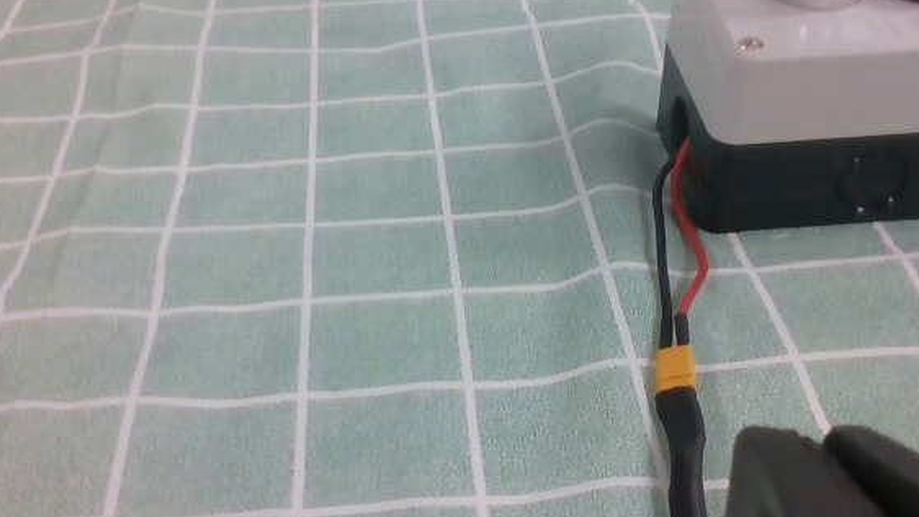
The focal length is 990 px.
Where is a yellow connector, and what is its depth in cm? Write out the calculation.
Pixel: (672, 372)
Edge pixels: (654, 369), (695, 369)
Size in pixels = 695 - 654 = 41 px
Physical size ≈ 1.1 cm
Distance = focal length × physical size / size in pixels = 990 × 1.1 / 41 = 26.6 cm
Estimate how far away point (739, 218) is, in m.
0.33
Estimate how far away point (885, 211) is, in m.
0.33
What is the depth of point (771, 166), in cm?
31.6
